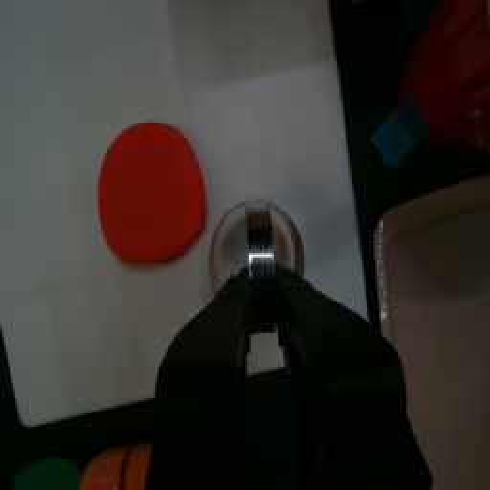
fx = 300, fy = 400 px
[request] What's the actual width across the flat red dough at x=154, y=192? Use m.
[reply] My estimate is 0.079 m.
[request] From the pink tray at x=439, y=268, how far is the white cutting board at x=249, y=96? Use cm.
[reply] Estimated: 18.0 cm.
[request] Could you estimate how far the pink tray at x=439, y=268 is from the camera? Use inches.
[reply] Depth: 9.3 in.
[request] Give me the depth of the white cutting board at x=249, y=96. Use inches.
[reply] It's about 8.5 in away.
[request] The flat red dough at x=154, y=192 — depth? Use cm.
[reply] I'd say 21.8 cm.
